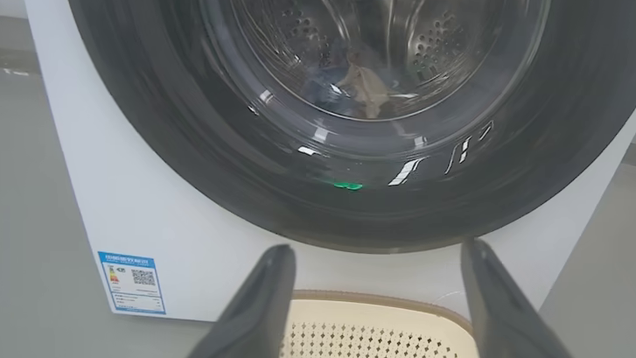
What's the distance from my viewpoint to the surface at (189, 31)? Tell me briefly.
About 41.1 cm from the camera.
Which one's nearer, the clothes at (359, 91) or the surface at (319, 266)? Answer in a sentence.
The closer one is the clothes at (359, 91).
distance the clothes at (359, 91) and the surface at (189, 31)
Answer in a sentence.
The distance is about 16.3 cm.
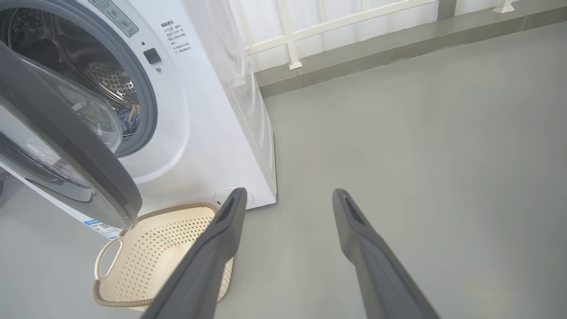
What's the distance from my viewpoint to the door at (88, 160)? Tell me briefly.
About 24.1 cm from the camera.
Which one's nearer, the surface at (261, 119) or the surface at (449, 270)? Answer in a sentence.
The closer one is the surface at (449, 270).
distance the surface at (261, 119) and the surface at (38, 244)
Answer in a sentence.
The distance is about 108.8 cm.
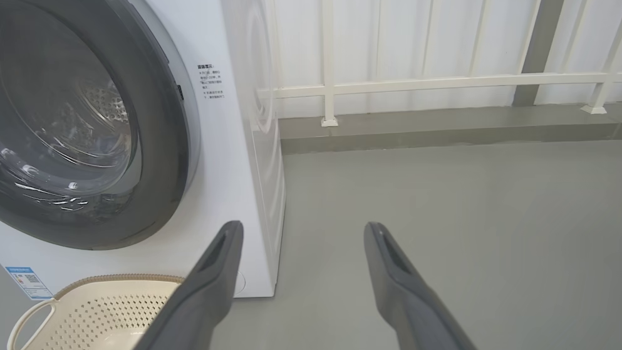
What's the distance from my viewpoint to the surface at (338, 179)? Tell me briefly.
About 114.8 cm from the camera.
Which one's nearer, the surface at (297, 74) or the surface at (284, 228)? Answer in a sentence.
The closer one is the surface at (284, 228).
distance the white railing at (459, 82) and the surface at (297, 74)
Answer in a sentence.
The distance is about 68.2 cm.
